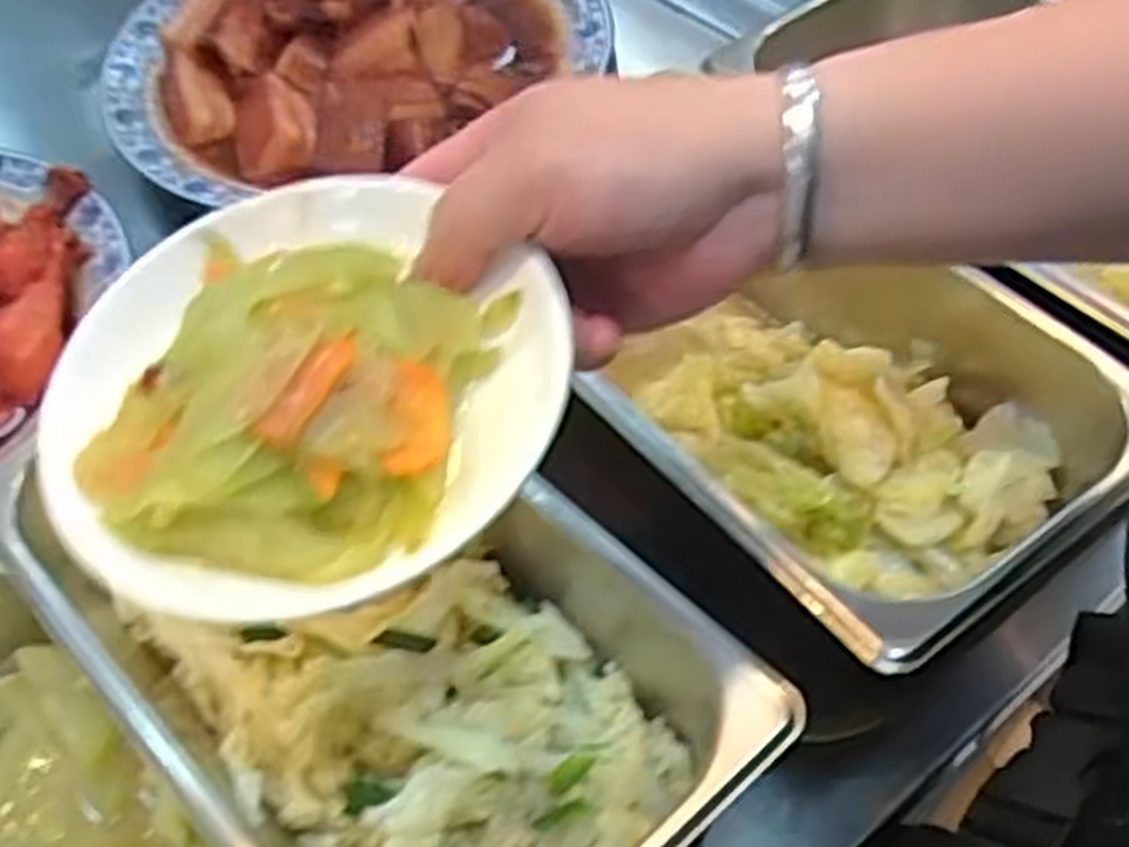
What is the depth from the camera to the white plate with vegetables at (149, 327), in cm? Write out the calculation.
Edges: (39, 403), (567, 400)
Real size parallel to the image plane ≈ 14.4 cm
Size in pixels = √((567 − 39)² + (403 − 400)²) = 528 px
Focal length ≈ 1120 px
Distance from the camera = focal length × real size ÷ size in pixels = 1120 × 14.4 ÷ 528 = 30.5 cm
